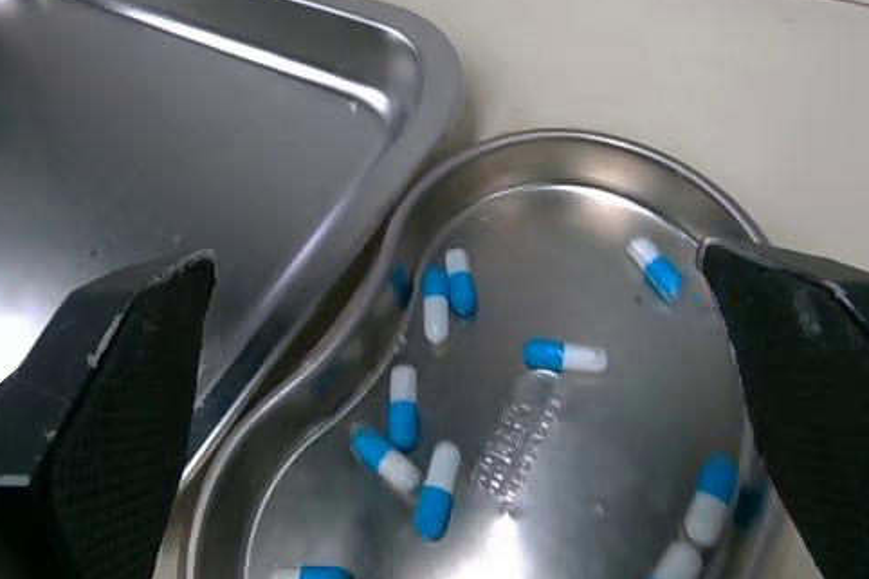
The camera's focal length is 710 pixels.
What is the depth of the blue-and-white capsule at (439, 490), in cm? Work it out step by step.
True size ≈ 2.3 cm
Opposite edges: (426, 539), (452, 443)
Size in the image = sqrt((452 - 426)^2 + (539 - 443)^2) = 99 px
Depth = focal length * true size / size in the image = 710 * 2.3 / 99 = 16.5 cm
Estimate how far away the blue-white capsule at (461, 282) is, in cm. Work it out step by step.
True size ≈ 2.1 cm
Opposite edges: (456, 247), (466, 317)
Size in the image = sqrt((466 - 456)^2 + (317 - 247)^2) = 71 px
Depth = focal length * true size / size in the image = 710 * 2.1 / 71 = 21.0 cm
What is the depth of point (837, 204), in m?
0.200
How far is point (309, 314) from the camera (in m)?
0.185
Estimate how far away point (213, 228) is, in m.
0.236
